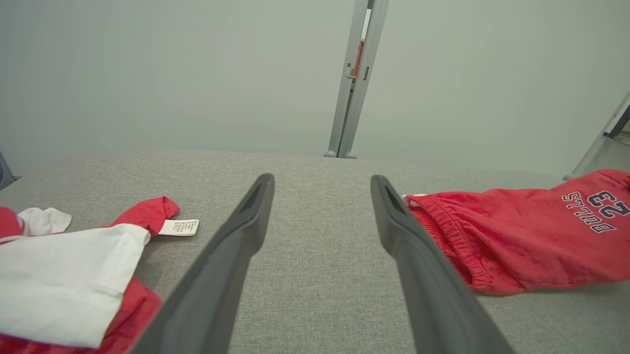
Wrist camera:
> How far from the camera would you say the spot at 381,110 is? (Unit: cm) Number only.
72.5
> So how far away from us is the spot at 330,131 in this picture? (Unit: cm) Number only.
74.3
> How do the spot at 67,201 and the spot at 493,27 compare, which is closer to the camera?
spot at 67,201
> Which is further off, the spot at 289,182 or the spot at 55,93?
spot at 55,93
